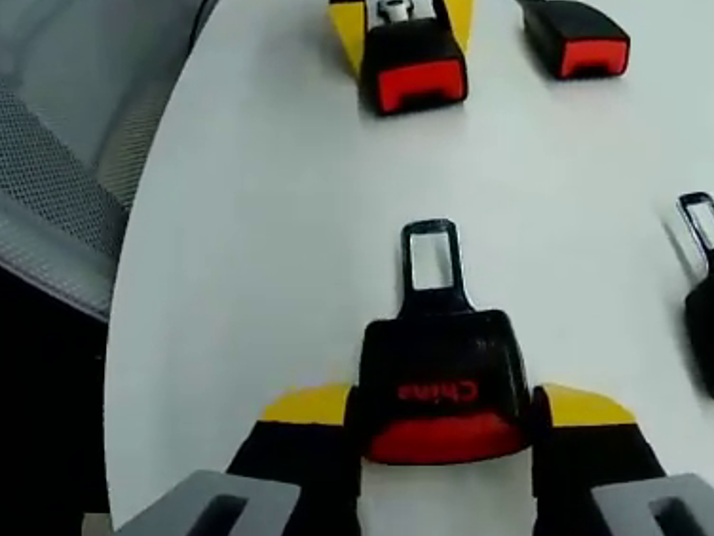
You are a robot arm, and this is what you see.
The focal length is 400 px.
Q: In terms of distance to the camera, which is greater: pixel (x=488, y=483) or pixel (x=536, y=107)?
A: pixel (x=536, y=107)
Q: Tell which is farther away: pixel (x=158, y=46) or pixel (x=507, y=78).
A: pixel (x=158, y=46)
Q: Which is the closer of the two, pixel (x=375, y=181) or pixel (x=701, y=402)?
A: pixel (x=701, y=402)
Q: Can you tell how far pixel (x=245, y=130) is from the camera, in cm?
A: 22.7
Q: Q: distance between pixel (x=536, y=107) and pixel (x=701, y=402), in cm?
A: 17.0
